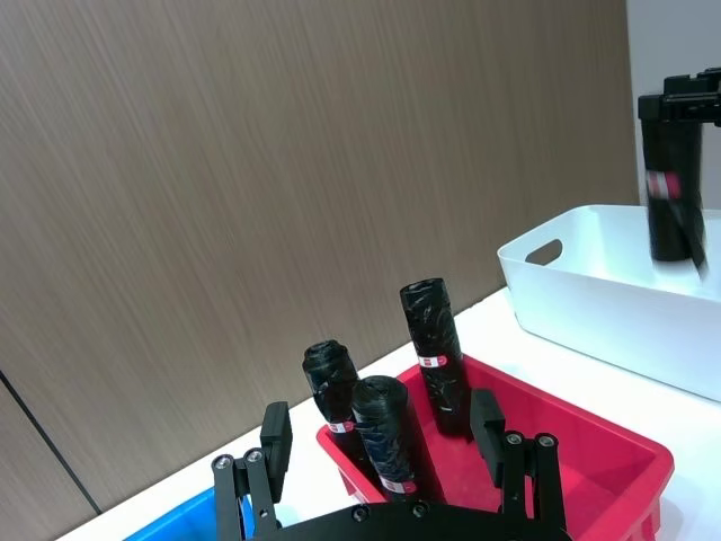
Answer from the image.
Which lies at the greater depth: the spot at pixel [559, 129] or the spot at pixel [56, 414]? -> the spot at pixel [559, 129]
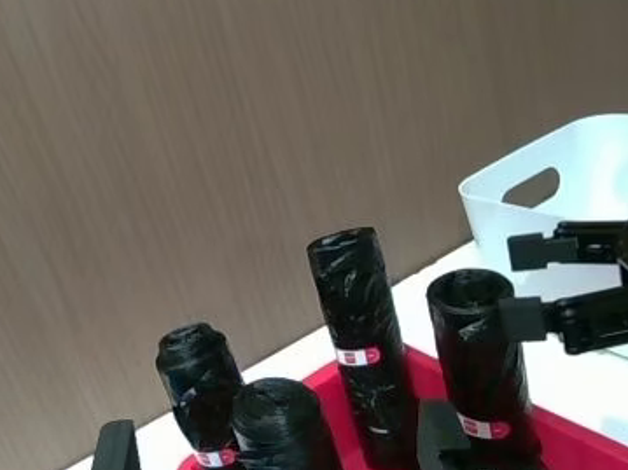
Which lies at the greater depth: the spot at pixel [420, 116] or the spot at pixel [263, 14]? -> the spot at pixel [420, 116]
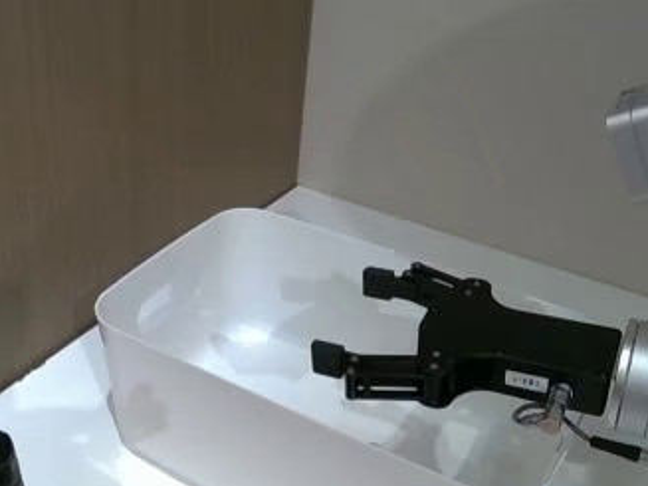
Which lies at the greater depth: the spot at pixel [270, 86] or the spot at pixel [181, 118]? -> the spot at pixel [270, 86]
